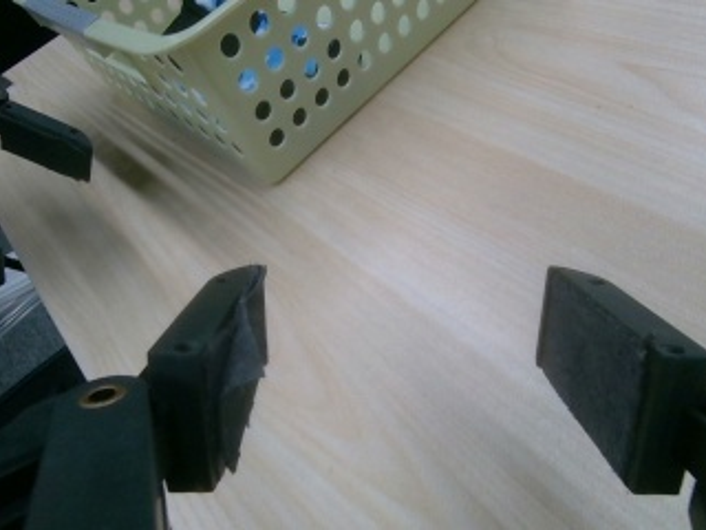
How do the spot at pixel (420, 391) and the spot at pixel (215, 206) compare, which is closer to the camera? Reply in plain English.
the spot at pixel (420, 391)
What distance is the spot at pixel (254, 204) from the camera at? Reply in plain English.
Approximately 0.233 metres.
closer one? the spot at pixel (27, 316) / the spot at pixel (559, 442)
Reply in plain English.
The spot at pixel (559, 442) is in front.
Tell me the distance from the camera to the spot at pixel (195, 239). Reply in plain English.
About 0.231 metres from the camera.
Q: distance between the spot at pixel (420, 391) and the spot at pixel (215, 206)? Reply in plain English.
0.142 metres
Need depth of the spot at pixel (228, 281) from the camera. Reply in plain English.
Around 0.092 metres.
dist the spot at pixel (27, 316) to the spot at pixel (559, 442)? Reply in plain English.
Roughly 1.289 metres.
